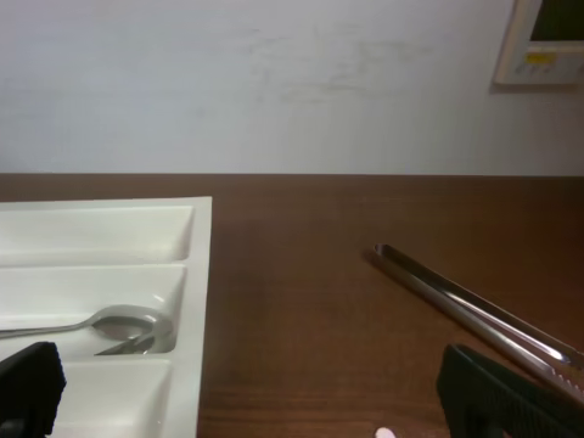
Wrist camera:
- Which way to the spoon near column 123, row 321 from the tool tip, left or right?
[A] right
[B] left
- [B]
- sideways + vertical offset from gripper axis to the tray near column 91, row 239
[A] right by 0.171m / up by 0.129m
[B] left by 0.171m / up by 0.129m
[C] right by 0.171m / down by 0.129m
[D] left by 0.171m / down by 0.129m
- [D]
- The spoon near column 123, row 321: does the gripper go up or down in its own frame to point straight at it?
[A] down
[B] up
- [A]
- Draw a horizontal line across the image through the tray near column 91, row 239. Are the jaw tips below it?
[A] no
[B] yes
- [B]
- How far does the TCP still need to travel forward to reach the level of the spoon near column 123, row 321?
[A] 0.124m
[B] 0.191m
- [B]
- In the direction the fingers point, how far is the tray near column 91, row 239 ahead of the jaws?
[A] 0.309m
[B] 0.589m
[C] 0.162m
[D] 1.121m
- [A]
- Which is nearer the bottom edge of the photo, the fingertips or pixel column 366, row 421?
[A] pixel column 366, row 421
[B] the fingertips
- [A]
